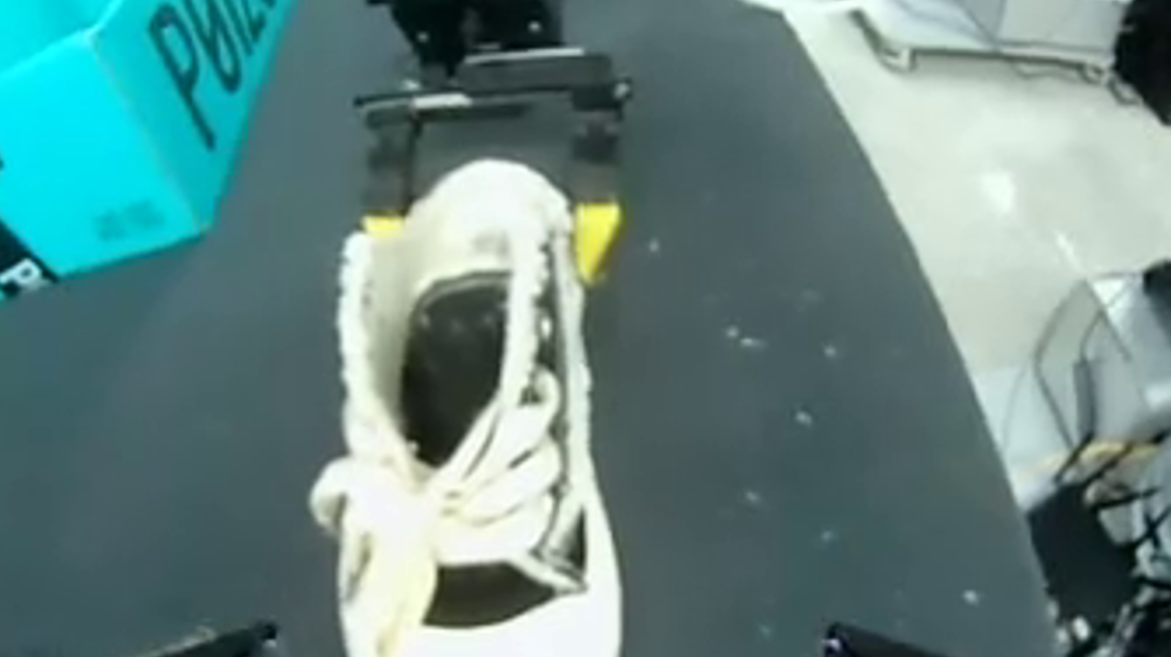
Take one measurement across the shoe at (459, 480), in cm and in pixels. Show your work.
True size ≈ 8.9 cm
Edge pixels: (311, 499), (588, 464)
Apparent size = sqrt((588 - 311)^2 + (499 - 464)^2) = 279 px
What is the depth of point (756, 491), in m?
0.285
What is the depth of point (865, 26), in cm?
173.7
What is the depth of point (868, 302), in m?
0.328
